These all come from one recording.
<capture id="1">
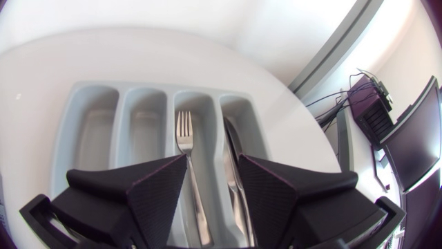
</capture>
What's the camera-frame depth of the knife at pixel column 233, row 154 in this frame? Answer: That's 240 millimetres.
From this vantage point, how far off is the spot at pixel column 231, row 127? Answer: About 272 millimetres from the camera.
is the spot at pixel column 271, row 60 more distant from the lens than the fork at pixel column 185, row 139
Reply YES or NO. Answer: YES.
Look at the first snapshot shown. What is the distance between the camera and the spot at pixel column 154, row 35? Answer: Roughly 374 millimetres.
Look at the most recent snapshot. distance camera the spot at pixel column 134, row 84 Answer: Roughly 190 millimetres from the viewpoint.
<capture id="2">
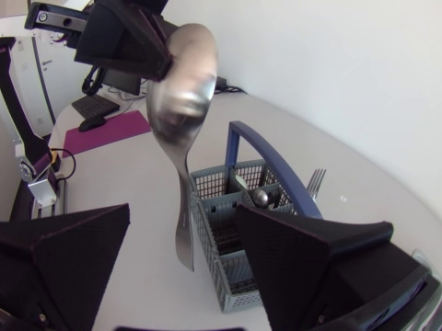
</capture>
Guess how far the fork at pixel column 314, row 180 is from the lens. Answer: About 266 millimetres.
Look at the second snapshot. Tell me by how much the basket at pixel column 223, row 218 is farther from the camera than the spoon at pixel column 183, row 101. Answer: 256 millimetres behind.
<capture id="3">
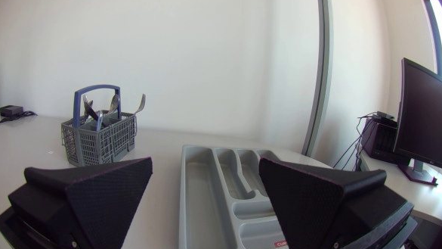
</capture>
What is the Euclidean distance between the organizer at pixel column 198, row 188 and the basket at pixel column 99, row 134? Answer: It's about 267 millimetres.
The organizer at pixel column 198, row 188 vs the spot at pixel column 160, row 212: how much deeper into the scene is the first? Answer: Around 101 millimetres deeper.
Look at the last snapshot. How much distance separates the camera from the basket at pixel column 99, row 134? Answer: The basket at pixel column 99, row 134 sits about 322 millimetres away.
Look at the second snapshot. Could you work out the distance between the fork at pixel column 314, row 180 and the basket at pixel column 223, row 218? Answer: About 160 millimetres.
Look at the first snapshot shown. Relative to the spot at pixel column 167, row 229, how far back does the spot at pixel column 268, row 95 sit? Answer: The gap is 298 millimetres.
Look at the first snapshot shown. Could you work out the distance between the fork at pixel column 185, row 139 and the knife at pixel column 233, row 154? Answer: Roughly 78 millimetres.
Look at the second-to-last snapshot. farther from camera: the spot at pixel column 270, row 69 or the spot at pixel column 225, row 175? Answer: The spot at pixel column 270, row 69.
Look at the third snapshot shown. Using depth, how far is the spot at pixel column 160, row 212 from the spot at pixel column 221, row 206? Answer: They're about 118 millimetres apart.
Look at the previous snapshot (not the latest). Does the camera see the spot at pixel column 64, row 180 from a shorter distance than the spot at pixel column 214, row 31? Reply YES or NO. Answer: YES.
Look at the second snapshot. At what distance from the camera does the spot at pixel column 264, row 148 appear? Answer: About 231 millimetres from the camera.
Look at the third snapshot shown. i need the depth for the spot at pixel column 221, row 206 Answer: 299 millimetres.
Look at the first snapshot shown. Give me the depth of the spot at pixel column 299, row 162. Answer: I'd say 290 millimetres.
